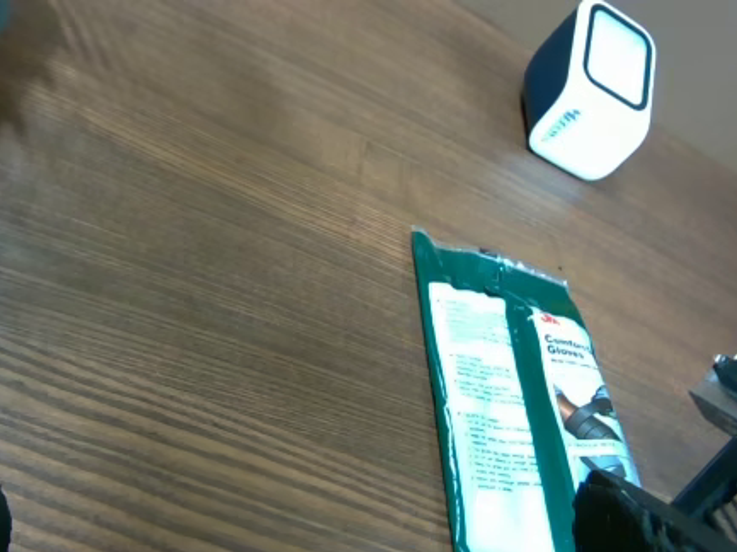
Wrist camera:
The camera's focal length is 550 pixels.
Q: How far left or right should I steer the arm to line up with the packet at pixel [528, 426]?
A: right by 13.1 centimetres
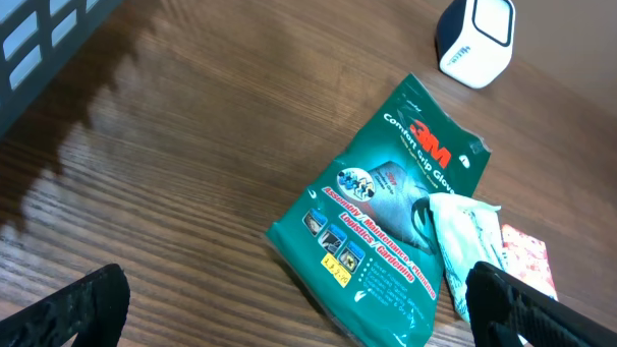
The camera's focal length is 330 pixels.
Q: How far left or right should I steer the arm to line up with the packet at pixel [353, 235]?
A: right by 3.9 centimetres
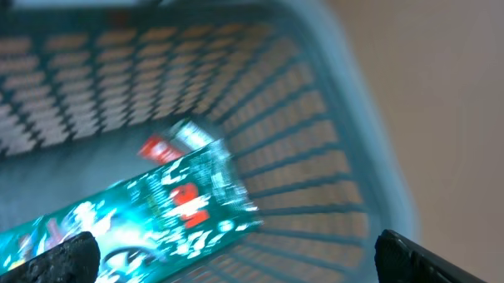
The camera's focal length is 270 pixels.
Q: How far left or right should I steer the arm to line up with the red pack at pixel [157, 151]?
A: left by 12.3 centimetres
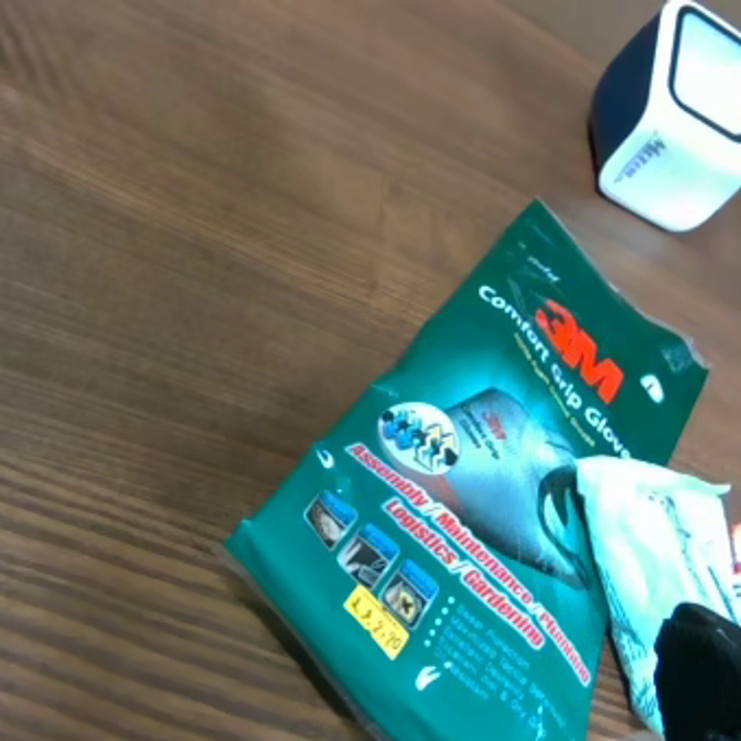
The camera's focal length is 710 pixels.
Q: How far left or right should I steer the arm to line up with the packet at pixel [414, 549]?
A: right by 3.9 centimetres
